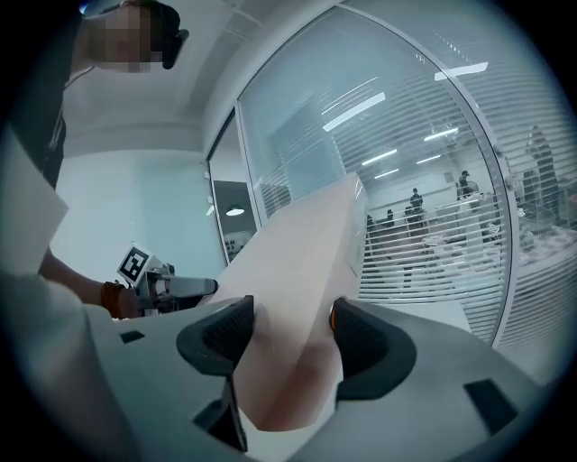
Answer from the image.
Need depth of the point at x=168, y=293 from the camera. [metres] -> 0.159
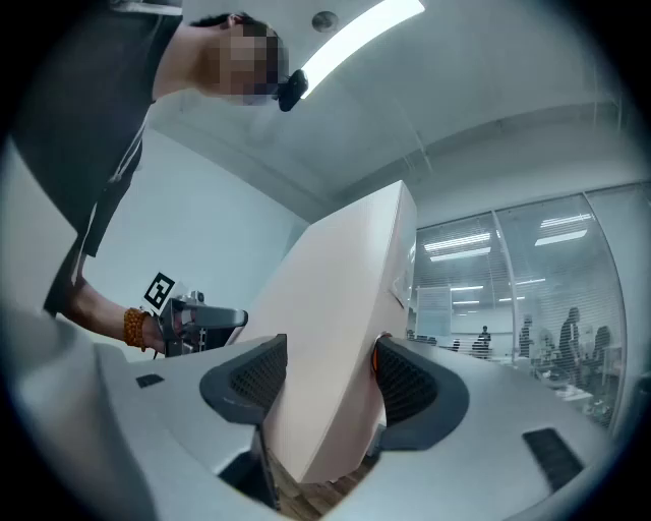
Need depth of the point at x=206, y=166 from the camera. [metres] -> 1.322
